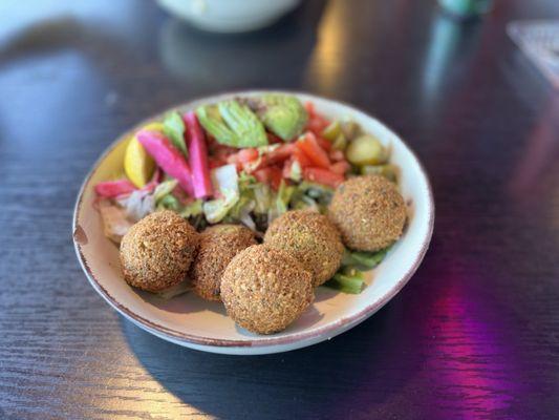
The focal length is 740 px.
The green olive at pixel (366, 151) lies at a distance from the white ceramic bowl at pixel (212, 315) of about 14.7 cm.
Measured in 3D, the distance from the falafel ball at pixel (265, 289) to the yellow lemon slice at pixel (140, 159) is 13.8 cm.
The range from the camera to the green olive at pixel (366, 151) is 47.5 cm.
From the lens, the yellow lemon slice at pixel (140, 159) is about 46.5 cm away.
The depth of the falafel ball at pixel (265, 289) is 37.9 cm.
